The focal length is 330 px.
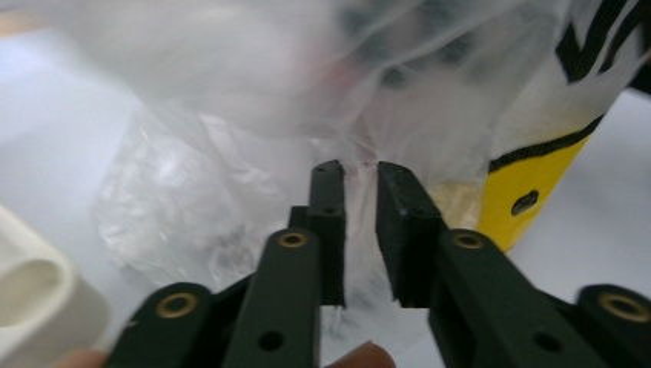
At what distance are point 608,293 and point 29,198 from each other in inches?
9.46

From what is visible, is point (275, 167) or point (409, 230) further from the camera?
point (275, 167)

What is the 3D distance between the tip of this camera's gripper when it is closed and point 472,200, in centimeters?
7.0

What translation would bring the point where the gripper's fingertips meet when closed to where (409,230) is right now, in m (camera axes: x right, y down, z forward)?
(0.011, 0.004, -0.033)

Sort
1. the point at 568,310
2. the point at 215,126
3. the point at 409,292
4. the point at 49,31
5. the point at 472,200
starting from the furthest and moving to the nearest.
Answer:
the point at 49,31
the point at 215,126
the point at 472,200
the point at 409,292
the point at 568,310

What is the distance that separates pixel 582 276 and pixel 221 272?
0.640 ft

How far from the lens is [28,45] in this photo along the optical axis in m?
0.262

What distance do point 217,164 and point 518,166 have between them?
0.163m

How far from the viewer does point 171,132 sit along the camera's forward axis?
0.696ft

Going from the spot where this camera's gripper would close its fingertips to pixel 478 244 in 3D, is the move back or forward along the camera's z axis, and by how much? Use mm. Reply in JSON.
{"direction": "back", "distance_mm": 41}

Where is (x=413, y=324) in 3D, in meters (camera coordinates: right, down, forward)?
(0.042, 0.067, 0.159)

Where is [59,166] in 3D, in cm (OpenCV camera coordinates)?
(-15.5, -1.0, 19.2)

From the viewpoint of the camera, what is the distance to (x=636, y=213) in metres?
0.208

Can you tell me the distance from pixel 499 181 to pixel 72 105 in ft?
0.876

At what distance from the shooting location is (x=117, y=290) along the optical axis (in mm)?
155

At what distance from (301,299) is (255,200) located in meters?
0.144

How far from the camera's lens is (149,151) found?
0.207 meters

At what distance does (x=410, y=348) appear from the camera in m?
0.153

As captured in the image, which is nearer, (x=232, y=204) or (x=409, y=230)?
(x=409, y=230)

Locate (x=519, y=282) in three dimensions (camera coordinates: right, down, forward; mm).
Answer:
(35, 18, 60)

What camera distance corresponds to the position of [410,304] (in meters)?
0.086

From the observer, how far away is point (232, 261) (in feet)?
0.600

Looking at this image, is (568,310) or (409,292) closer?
(568,310)

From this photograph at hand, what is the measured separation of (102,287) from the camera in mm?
155

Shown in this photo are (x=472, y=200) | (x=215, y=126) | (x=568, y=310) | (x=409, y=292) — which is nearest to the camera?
(x=568, y=310)

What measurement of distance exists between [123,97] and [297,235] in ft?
0.727

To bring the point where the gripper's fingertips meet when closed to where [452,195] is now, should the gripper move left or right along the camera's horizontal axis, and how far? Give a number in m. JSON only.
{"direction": "right", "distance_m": 0.048}
